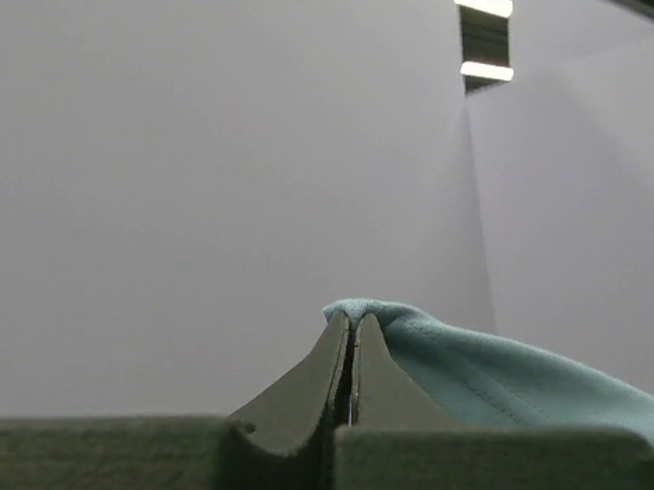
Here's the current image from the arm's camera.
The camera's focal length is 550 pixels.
Find the real distance, not the image one, between pixel x=600, y=304 and pixel x=320, y=289. (in centimeters) Use a full sentence. Answer: A string stretched from pixel x=600, y=304 to pixel x=320, y=289 would measure 47.9 cm.
Depth order question: does pixel x=68, y=297 come after pixel x=382, y=107 going away from the camera? (Y/N) Answer: N
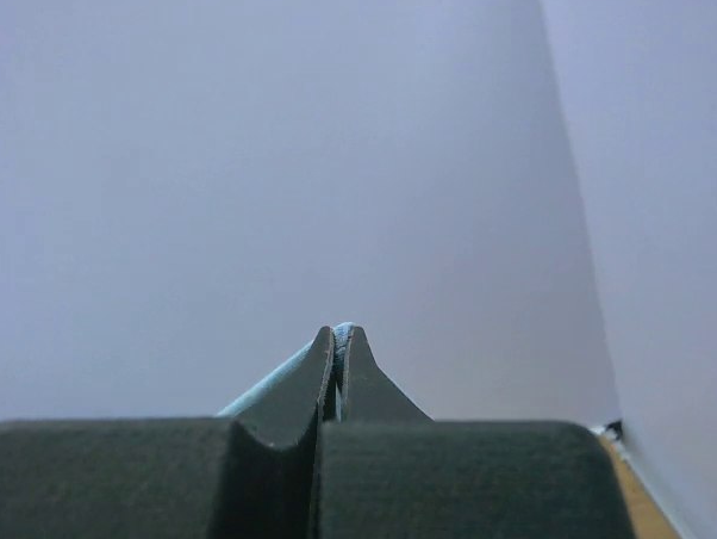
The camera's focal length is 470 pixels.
Find the real distance, not the image one, between pixel x=243, y=28 and pixel x=160, y=533. (in centimeters) Use a full sentence. Answer: A string stretched from pixel x=243, y=28 to pixel x=160, y=533 would measure 67.2 cm.
Depth order question: does pixel x=504, y=87 come after pixel x=307, y=327 going away from the camera? (Y/N) Answer: N
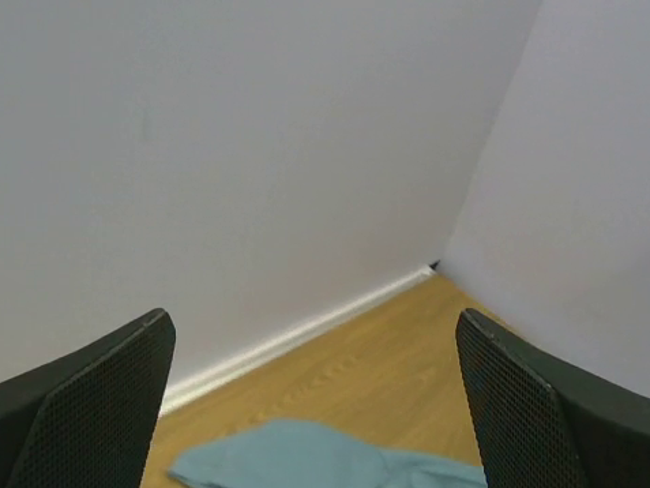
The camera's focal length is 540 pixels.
Find the real distance, not the image one, between pixel x=102, y=364 and pixel x=79, y=105. (in centimeters) Use a full sentence. Answer: A string stretched from pixel x=102, y=364 to pixel x=79, y=105 would measure 31.4 cm.
Depth order question: does pixel x=597, y=412 come after pixel x=458, y=400 going away from the camera? (Y/N) Answer: N
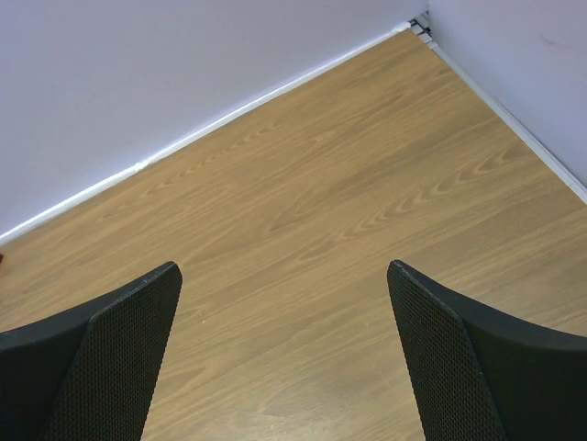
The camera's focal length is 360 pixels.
Find the real distance, not the image one, between pixel x=89, y=95 and pixel x=125, y=310. (in centimeters) Use a full sentence. Answer: A string stretched from pixel x=89, y=95 to pixel x=125, y=310 would measure 55.5 cm.
Depth order question: does pixel x=125, y=310 come after pixel x=394, y=62 going away from the camera? (Y/N) Answer: N
